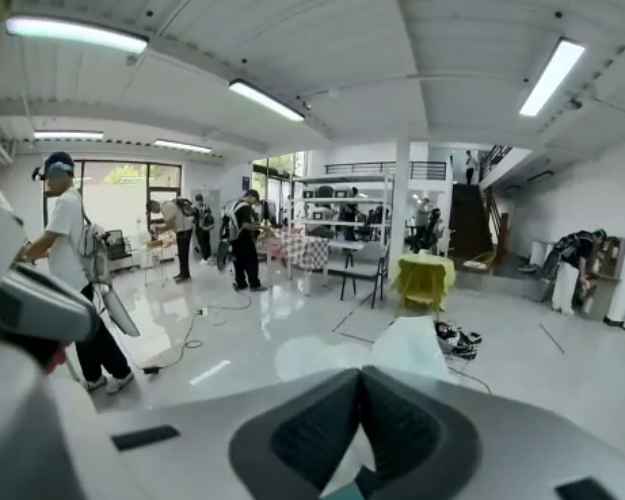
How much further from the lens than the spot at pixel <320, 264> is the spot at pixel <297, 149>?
Roughly 141 cm
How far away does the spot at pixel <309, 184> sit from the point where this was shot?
Roughly 434 cm
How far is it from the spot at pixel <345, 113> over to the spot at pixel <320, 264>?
Roughly 253 cm
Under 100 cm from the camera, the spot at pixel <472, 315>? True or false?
False
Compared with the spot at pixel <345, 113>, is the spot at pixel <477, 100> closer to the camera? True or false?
True
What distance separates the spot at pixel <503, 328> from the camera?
Roughly 155 cm
